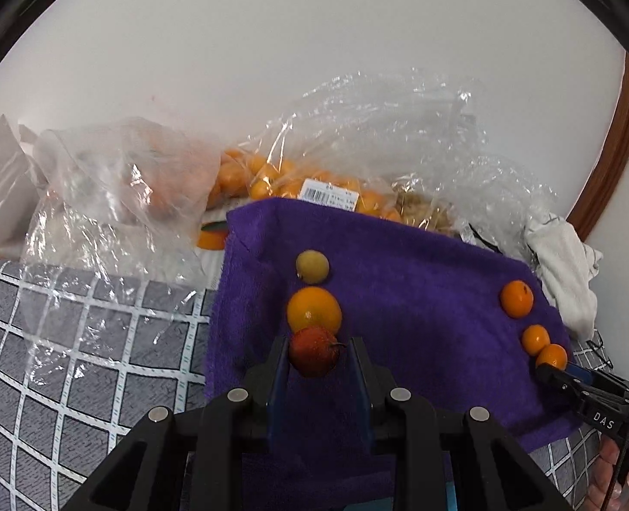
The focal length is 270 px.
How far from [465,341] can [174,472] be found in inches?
8.84

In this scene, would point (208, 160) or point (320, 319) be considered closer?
point (320, 319)

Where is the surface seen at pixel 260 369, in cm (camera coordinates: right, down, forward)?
(-2.0, 4.2, 8.9)

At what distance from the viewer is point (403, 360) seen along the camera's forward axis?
166mm

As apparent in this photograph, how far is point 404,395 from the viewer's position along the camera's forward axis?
7.2 cm

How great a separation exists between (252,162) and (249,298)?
0.593 feet

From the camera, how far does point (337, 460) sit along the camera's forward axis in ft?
0.353

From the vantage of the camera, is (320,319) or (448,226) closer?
(320,319)

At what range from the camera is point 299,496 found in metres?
0.069

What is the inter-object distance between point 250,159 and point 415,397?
26.6cm

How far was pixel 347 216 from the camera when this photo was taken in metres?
0.226

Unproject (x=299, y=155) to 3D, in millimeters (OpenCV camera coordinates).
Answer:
(-16, -107, 269)

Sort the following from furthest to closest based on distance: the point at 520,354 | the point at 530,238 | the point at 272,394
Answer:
the point at 530,238 > the point at 520,354 > the point at 272,394

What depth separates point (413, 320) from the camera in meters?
0.196

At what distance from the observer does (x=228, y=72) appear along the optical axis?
0.828 feet

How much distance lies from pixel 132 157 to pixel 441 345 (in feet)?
0.964

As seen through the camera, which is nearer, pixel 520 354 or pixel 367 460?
pixel 367 460

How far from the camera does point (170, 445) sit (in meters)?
0.052

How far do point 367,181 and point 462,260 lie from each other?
0.139 metres

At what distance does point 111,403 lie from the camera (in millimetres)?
99

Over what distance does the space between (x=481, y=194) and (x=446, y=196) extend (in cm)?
7.4

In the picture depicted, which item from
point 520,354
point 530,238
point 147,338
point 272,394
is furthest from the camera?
point 530,238

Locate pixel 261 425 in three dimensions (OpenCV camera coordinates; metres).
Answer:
(-0.016, 0.050, 0.066)
